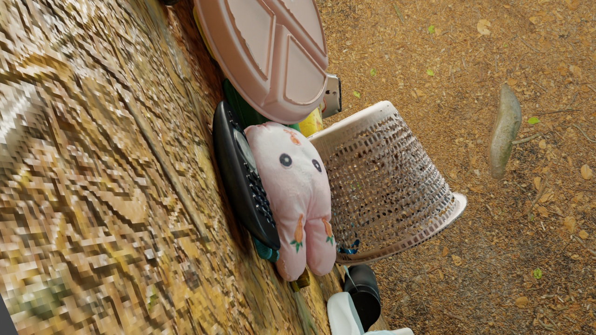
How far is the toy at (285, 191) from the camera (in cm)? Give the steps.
Edge pixels: (278, 123), (314, 274)
True span across the view ~ 15.1 cm
Span in pixels = sqrt((314 - 278)**2 + (274 - 123)**2) = 155 px
Focal length ~ 430 px
Depth = focal length * true span / span in pixels = 430 * 15.1 / 155 = 41.9 cm
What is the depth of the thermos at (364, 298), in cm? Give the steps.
Edge pixels: (350, 266), (377, 320)
True span across the view ~ 11.6 cm
Span in pixels = sqrt((377 - 350)**2 + (320 - 266)**2) = 60 px
Depth = focal length * true span / span in pixels = 430 * 11.6 / 60 = 83.1 cm
